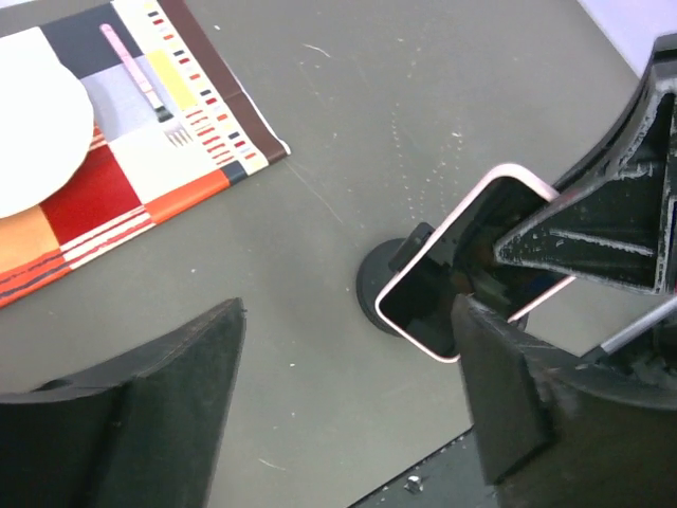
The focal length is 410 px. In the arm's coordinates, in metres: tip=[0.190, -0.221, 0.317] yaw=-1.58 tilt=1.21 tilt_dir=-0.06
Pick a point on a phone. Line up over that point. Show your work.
Phone: pixel (455, 264)
Where the gripper would land: (309, 367)
Error right in the picture: about 0.084 m
Error up in the picture: about 0.052 m
Picture right, in the arm's axes = (cos(yaw), sin(yaw)) = (cos(-1.58), sin(-1.58)) = (-0.009, -1.000)
Picture up, in the arm's axes = (-sin(yaw), cos(yaw)) = (1.000, -0.009)
Move = error right * picture right + error up * picture up = 0.084 * (-0.009, -1.000) + 0.052 * (1.000, -0.009) = (0.051, -0.084) m
Goal = tip + move = (0.190, -0.221) + (0.051, -0.084) = (0.241, -0.305) m
Distance to move = sqrt(0.051^2 + (-0.084)^2) = 0.098 m
Lined up before the move (within 0.02 m)? 0.098 >= 0.02, so no
